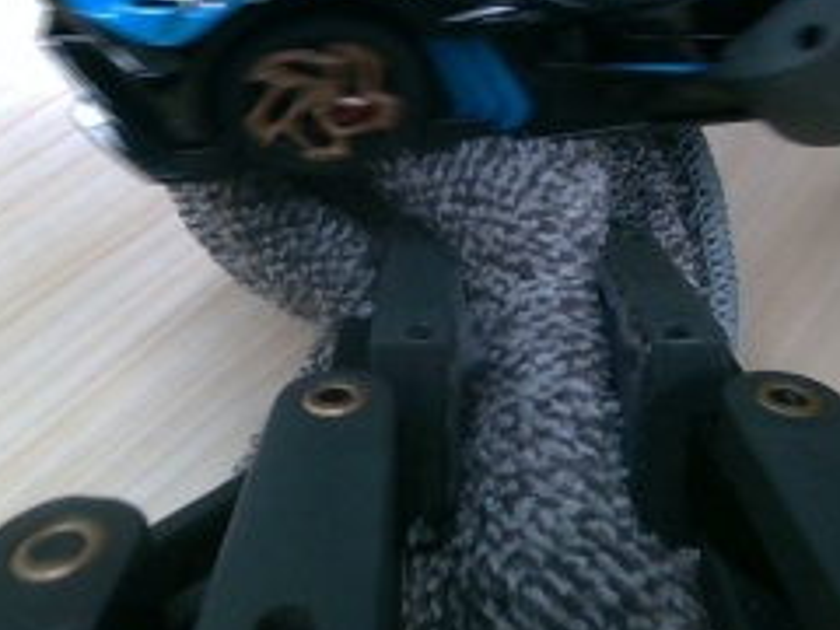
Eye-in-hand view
How far should the jaws open to grab the bronze-spoked wheel? -> The true width of the bronze-spoked wheel is 2.3 cm.
